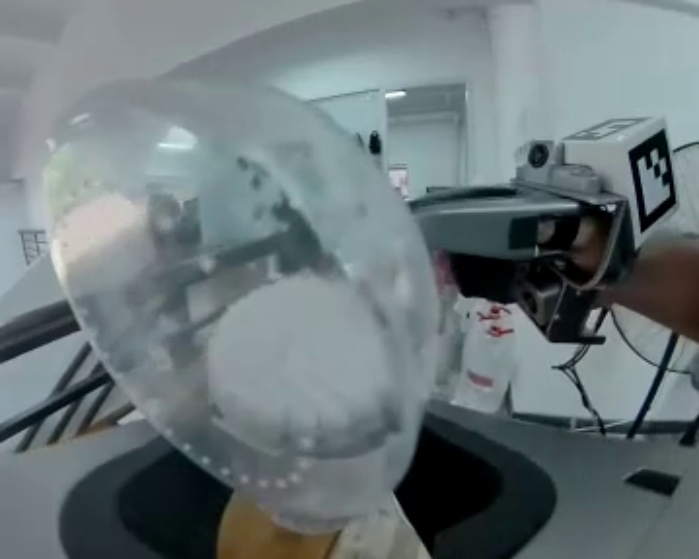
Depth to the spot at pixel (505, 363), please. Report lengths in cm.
154.5 centimetres
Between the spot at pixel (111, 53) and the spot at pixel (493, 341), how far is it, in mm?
3628 millimetres
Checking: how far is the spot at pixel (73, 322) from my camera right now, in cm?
52.1 centimetres
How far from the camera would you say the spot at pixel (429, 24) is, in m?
2.533 metres
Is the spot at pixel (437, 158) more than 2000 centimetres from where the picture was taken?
no
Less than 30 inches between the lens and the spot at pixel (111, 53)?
no
